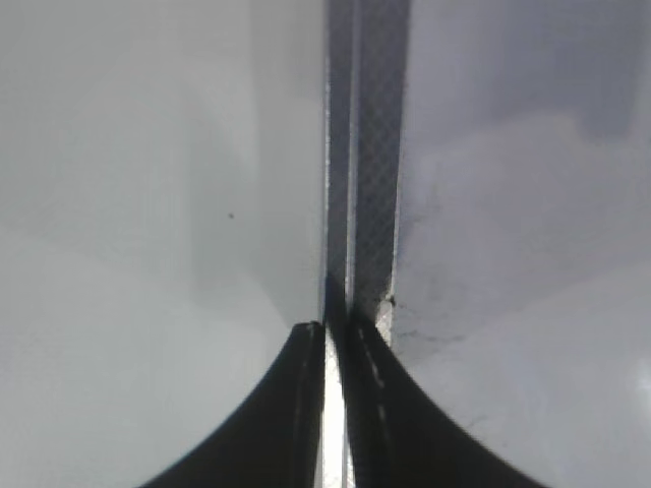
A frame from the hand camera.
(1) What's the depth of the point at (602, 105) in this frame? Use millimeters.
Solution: 105 mm
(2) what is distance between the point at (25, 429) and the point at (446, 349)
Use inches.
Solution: 4.5 in
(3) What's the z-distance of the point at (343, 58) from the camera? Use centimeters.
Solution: 10.0 cm
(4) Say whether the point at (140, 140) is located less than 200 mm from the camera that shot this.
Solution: yes
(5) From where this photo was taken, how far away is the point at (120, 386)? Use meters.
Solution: 0.131 m
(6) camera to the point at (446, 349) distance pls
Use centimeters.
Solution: 12.3 cm
